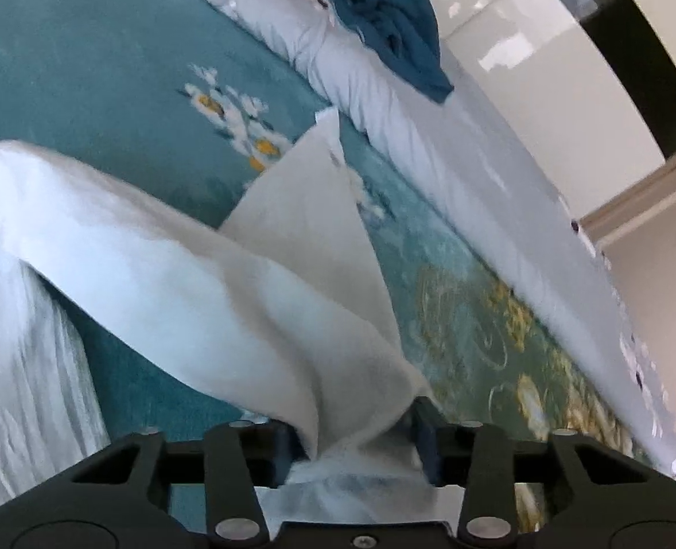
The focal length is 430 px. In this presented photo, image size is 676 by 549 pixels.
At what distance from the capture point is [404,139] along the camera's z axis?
1.587ft

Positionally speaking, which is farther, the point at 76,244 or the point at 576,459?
the point at 76,244

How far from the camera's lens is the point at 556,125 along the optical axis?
1.567m

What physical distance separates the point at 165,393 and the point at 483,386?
0.962 ft

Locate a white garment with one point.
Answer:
(131, 262)

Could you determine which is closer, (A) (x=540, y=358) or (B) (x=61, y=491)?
(B) (x=61, y=491)

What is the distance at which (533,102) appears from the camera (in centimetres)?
154.2

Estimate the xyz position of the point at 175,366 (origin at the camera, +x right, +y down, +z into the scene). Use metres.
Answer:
(-0.054, 0.030, 0.132)

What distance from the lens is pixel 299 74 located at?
1.556ft

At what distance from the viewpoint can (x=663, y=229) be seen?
2602 mm

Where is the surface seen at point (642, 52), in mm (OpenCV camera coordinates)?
(1221, -947, 1254)

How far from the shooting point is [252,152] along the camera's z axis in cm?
33.4

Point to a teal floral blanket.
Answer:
(45, 67)

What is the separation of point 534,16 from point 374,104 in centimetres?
139.3

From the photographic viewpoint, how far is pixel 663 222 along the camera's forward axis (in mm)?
2646

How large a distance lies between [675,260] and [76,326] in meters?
3.326

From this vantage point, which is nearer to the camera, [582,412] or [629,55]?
[582,412]

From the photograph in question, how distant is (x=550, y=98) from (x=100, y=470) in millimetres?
1876

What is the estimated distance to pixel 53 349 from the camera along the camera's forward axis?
0.496ft
